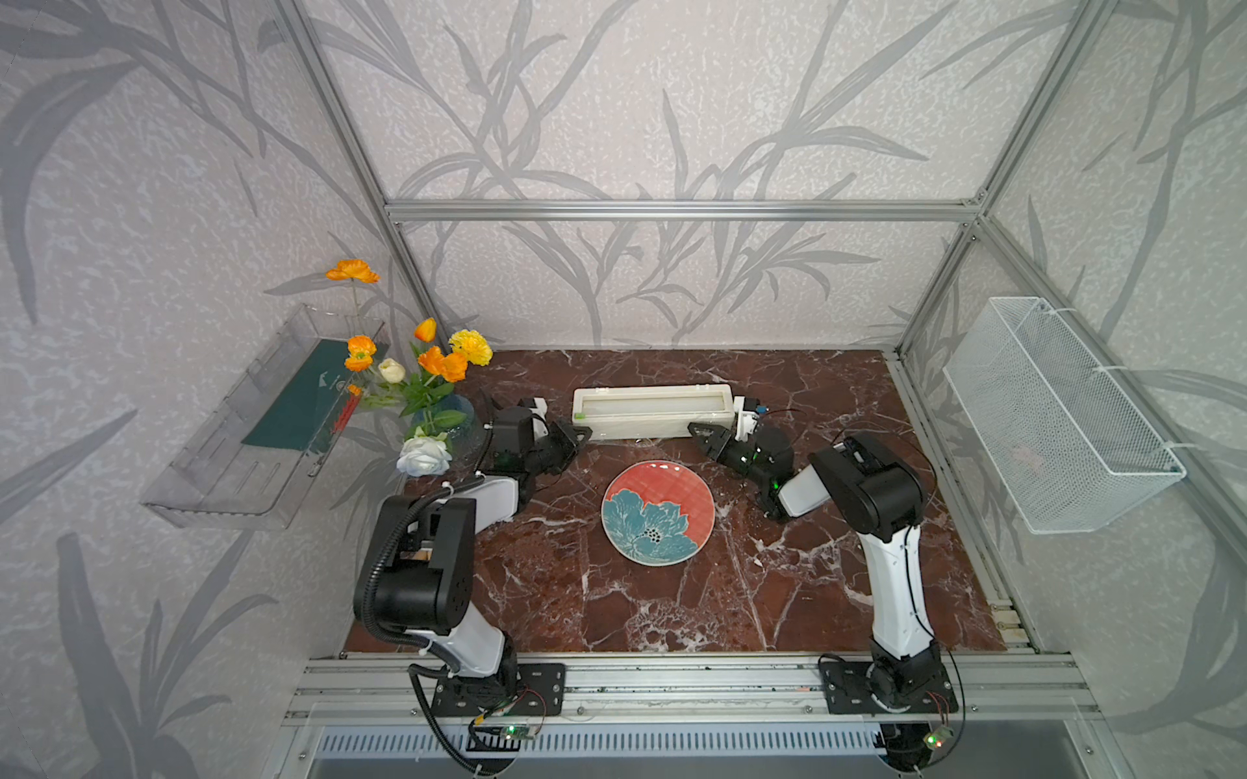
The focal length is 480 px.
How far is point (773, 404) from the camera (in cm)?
112.9
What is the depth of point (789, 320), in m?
1.219
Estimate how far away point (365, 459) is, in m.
0.935
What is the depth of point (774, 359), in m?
1.211
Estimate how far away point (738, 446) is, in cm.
91.6
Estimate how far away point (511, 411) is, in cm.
77.5
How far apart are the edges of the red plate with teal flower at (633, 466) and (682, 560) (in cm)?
20.8
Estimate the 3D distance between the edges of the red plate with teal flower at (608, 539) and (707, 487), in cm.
21.7
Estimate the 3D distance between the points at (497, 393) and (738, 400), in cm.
57.5
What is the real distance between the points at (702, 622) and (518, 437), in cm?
44.4
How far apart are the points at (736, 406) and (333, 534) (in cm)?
77.1
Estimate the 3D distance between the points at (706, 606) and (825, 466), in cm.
37.2
